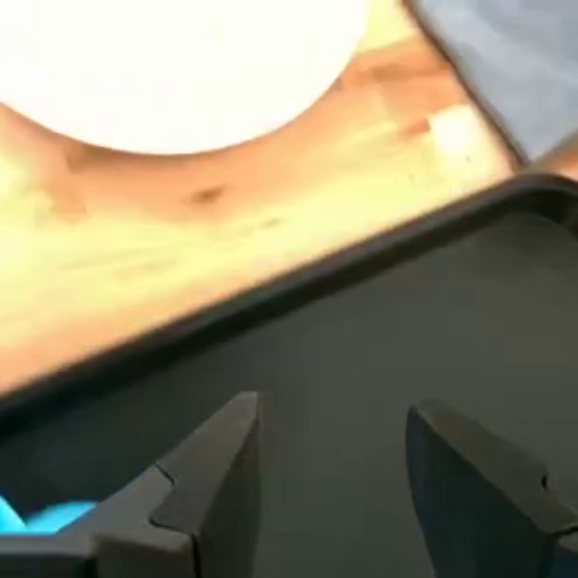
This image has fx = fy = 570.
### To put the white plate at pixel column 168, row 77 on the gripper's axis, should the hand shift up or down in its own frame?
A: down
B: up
B

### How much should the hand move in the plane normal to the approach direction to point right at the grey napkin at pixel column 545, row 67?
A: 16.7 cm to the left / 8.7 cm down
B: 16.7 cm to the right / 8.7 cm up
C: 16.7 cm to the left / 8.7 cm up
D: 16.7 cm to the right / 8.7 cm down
B

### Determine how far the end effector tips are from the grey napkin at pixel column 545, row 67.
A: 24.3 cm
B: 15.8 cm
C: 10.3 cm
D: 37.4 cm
D

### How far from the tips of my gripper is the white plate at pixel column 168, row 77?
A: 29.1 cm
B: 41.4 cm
A

